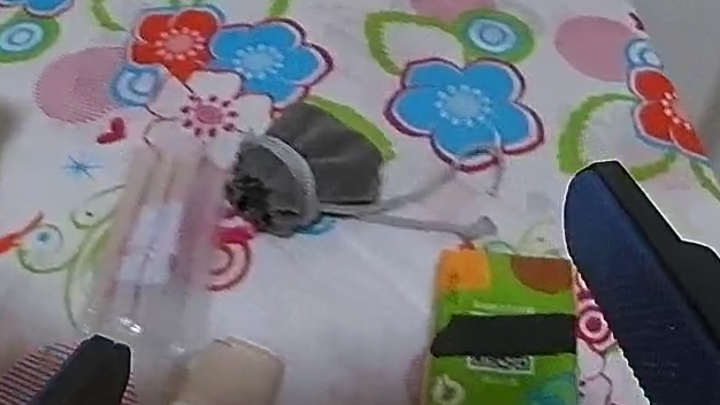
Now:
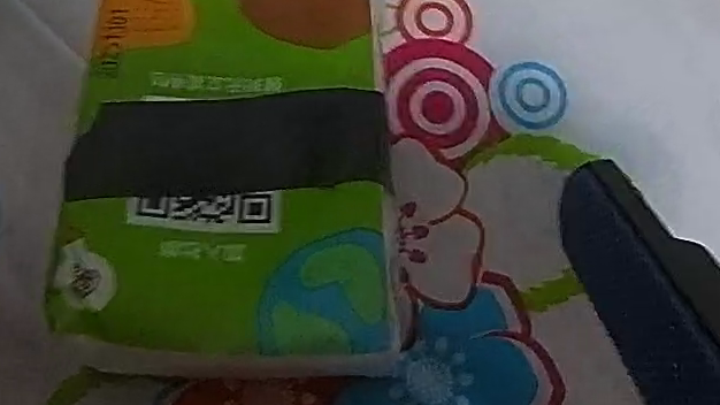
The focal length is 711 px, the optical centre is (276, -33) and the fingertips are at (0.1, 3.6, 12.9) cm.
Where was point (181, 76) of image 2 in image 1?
[487, 303]
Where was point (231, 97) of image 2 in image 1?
[512, 314]
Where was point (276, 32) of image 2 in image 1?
[530, 285]
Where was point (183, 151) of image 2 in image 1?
[492, 336]
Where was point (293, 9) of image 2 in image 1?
[536, 274]
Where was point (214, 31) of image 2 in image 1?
[501, 283]
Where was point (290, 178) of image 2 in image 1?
[538, 350]
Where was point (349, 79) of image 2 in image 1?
[562, 309]
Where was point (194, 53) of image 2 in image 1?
[493, 293]
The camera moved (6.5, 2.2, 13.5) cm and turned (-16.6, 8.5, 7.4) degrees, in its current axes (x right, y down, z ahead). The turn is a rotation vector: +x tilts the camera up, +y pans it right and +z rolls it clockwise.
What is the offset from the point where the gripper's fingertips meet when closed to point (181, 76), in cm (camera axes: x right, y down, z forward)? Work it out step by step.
Match in image 1: (487, 303)
Lens distortion: too large to triangulate
Estimated depth ≈ 11.9 cm
Right of the camera = (x - centre x) · depth / focal length = (181 - 276) · 11.9 / 711 = -1.6 cm
Down from the camera = (y - centre y) · depth / focal length = (76 - (-33)) · 11.9 / 711 = 1.8 cm
From the fingertips = (right, down, depth) - fingertips = (-1.6, 1.8, 11.9) - (0.1, 3.6, 12.9) = (-1.7, -1.8, -1.0) cm
Between the fingers? no
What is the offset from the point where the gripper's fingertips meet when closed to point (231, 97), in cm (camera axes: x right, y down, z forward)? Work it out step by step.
Match in image 1: (512, 314)
Lens distortion: too large to triangulate
Estimated depth ≈ 11.7 cm
Right of the camera = (x - centre x) · depth / focal length = (231 - 276) · 11.7 / 711 = -0.7 cm
Down from the camera = (y - centre y) · depth / focal length = (97 - (-33)) · 11.7 / 711 = 2.1 cm
From the fingertips = (right, down, depth) - fingertips = (-0.7, 2.1, 11.7) - (0.1, 3.6, 12.9) = (-0.8, -1.5, -1.2) cm
Between the fingers? maybe
